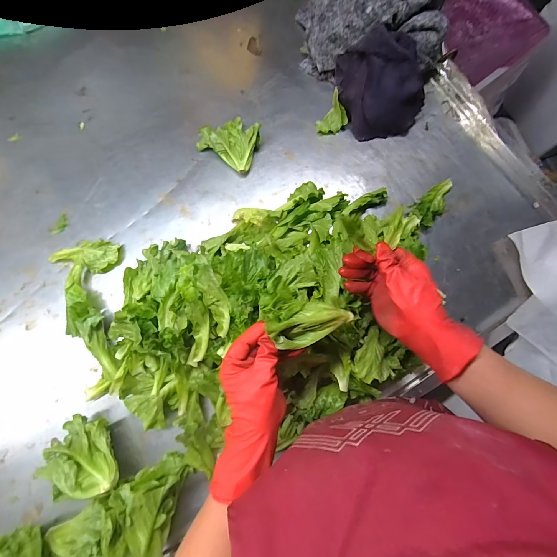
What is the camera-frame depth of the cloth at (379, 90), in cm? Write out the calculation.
Edges: (379, 25), (379, 138)
Actual size across the line of sight ≈ 19.5 cm
Size in the image = 138 − 25 = 113 px
Focal length ≈ 310 px
Depth = focal length × actual size ÷ size in the image = 310 × 19.5 ÷ 113 = 53.5 cm
